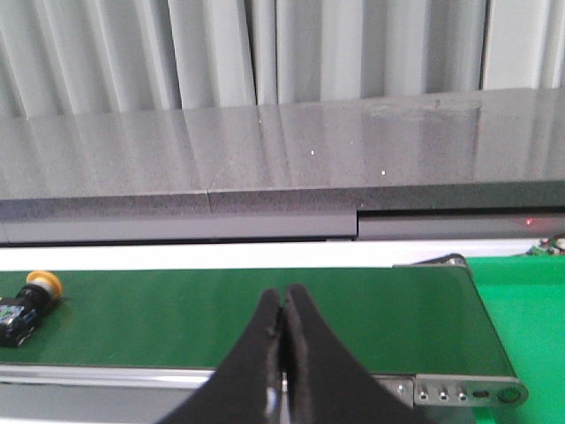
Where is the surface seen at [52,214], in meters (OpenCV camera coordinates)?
(-0.371, 0.018, 0.693)

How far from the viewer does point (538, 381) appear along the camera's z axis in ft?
1.281

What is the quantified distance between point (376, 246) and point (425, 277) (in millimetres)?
197

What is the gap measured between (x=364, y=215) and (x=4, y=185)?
0.603 meters

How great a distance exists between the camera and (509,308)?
481 millimetres

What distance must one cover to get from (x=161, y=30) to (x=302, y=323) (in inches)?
48.34

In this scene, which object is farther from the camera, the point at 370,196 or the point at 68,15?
the point at 68,15

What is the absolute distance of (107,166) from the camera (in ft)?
2.586

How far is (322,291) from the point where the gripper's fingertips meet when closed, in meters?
0.327

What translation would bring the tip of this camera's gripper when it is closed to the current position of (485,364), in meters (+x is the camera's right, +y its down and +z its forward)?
(0.153, 0.092, 0.216)

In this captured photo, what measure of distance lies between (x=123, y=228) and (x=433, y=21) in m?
0.891

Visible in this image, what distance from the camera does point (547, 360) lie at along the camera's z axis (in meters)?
0.410

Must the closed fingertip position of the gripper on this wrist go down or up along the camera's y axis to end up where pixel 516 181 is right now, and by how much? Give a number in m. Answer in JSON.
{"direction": "up", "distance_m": 0.060}

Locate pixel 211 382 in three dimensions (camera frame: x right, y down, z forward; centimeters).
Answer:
(-1.2, 3.0, 7.3)

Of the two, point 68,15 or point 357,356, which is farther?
point 68,15

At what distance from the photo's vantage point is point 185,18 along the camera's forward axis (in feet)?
3.759

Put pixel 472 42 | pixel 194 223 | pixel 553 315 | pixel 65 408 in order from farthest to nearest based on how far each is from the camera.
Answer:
pixel 472 42 → pixel 194 223 → pixel 553 315 → pixel 65 408

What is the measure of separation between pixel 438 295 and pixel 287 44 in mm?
890

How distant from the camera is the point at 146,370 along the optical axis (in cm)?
36.9

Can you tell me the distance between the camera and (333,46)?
1.133 meters

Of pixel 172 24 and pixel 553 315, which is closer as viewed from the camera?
pixel 553 315

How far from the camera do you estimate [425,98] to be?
1.081 metres

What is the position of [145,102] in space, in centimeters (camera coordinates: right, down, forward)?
(-40.6, -28.9, 125.7)

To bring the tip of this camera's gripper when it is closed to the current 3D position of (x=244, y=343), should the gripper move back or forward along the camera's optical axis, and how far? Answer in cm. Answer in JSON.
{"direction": "back", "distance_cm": 3.2}

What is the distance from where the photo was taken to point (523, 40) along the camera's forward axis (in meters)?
1.049

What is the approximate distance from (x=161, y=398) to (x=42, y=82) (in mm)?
1162

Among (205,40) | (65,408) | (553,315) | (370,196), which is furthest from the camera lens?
(205,40)
